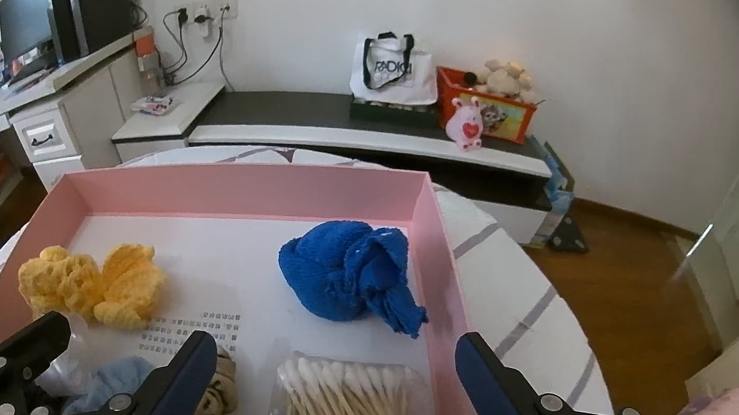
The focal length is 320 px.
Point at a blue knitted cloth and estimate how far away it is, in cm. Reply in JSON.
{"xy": [344, 271], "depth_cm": 15.5}
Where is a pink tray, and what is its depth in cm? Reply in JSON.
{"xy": [202, 190], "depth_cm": 21.4}
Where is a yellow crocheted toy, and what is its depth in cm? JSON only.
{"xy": [60, 280], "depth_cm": 13.7}
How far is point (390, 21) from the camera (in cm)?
91.7
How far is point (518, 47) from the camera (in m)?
0.897
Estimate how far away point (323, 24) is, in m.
0.950
